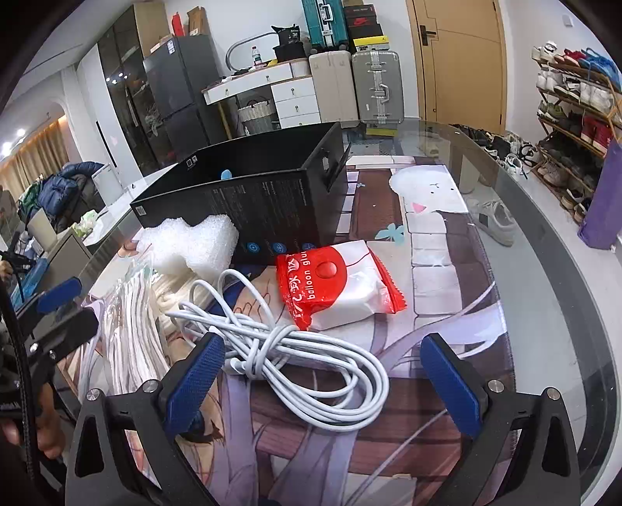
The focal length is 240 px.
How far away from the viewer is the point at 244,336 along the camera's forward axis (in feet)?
0.36

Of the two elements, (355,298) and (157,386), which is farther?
(355,298)

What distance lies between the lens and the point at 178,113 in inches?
63.44

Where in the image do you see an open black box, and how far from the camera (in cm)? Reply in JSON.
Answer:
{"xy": [268, 206], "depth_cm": 13.6}

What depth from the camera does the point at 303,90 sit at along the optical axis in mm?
1453

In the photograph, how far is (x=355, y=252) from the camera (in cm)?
14.2

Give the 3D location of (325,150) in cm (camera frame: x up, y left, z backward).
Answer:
(8.3, -0.2, -15.2)

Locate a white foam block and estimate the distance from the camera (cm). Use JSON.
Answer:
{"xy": [194, 243], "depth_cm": 13.6}

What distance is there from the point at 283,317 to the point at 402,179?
0.20 m

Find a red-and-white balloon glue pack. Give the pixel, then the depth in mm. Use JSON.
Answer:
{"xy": [338, 284], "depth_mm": 129}

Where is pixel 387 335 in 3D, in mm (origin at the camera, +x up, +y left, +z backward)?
(-36, -36, -127)

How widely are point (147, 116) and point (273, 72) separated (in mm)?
1609

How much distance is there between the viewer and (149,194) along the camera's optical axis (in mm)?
179

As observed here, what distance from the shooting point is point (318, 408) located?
0.09 meters

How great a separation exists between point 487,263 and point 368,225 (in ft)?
0.33

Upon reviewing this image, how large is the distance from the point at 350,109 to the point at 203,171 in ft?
5.63

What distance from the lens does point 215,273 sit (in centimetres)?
13.8

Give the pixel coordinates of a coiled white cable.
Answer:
(296, 350)

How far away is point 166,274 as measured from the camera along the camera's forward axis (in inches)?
5.73

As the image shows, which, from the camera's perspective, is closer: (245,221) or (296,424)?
(296,424)

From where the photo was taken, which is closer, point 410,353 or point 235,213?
point 410,353
